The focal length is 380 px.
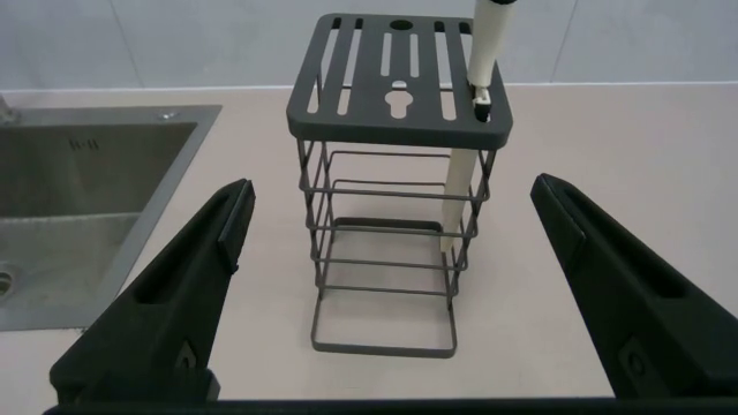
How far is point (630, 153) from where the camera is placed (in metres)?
0.515

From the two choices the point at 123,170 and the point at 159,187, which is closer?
the point at 159,187

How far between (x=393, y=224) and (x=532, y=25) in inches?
19.20

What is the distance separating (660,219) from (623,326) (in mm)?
426

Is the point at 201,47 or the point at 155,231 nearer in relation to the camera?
the point at 155,231

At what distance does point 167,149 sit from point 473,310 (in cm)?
51.2

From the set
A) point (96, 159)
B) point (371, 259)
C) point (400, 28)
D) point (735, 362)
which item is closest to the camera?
point (735, 362)

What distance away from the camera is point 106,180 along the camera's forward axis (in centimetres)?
61.1

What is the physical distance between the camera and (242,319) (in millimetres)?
320

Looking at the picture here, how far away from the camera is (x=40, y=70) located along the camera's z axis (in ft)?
2.098

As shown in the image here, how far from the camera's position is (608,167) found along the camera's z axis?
1.608 feet

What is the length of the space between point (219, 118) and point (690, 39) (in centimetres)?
83.2

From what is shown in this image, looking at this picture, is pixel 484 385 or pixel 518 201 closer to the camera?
pixel 484 385

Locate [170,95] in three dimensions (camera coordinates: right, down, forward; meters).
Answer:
(-0.338, -0.213, 0.650)

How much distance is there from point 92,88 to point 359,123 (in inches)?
27.70

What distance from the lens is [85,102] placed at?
632mm

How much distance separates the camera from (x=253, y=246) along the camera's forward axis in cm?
38.4

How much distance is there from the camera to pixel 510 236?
1.286ft

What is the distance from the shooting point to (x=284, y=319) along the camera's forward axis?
0.320m

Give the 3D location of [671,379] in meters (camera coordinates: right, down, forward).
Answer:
(0.057, 0.030, 0.070)

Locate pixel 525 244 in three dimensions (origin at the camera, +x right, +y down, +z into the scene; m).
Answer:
(0.164, 0.028, 0.384)

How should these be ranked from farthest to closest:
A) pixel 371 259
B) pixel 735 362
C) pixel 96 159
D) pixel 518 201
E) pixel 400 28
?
pixel 96 159
pixel 518 201
pixel 371 259
pixel 400 28
pixel 735 362

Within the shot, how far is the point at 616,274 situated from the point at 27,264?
0.761 m
